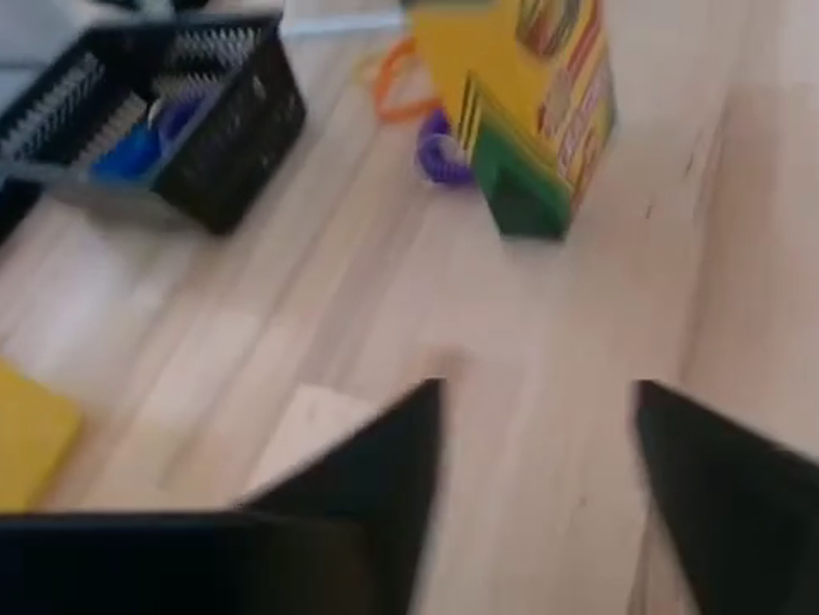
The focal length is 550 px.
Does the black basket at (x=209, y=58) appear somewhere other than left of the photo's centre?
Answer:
no
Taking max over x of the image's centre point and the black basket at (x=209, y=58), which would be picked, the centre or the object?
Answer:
the centre
